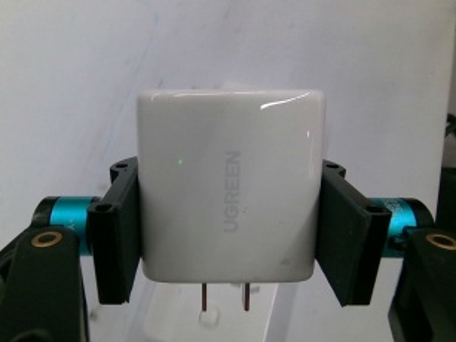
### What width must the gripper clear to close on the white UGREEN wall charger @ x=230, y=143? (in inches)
1.9 in

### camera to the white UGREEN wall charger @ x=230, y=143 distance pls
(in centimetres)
8.5 cm

